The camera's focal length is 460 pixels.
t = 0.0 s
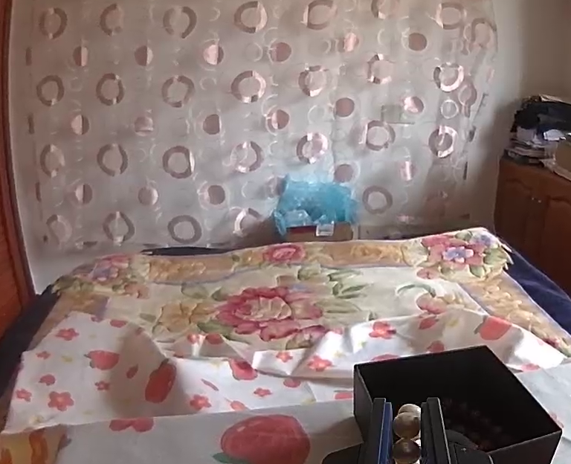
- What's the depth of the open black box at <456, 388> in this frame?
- about 0.37 m
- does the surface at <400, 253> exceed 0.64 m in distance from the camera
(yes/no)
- yes
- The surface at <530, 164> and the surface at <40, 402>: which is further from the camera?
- the surface at <530, 164>
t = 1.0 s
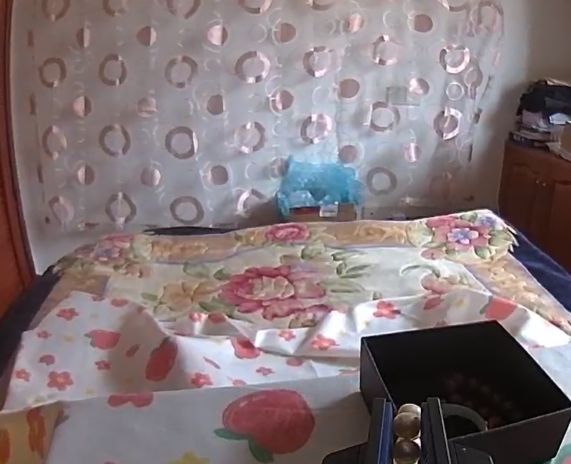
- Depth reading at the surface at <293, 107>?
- about 2.09 m
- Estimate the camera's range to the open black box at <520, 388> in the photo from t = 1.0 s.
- about 0.32 m
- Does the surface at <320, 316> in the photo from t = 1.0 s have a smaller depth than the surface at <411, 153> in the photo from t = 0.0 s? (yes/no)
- yes
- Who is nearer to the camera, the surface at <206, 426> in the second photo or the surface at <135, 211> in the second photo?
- the surface at <206, 426> in the second photo
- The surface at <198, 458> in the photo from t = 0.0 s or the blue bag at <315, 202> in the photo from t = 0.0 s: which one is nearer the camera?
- the surface at <198, 458> in the photo from t = 0.0 s
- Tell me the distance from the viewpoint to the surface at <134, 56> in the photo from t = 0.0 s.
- about 1.92 m
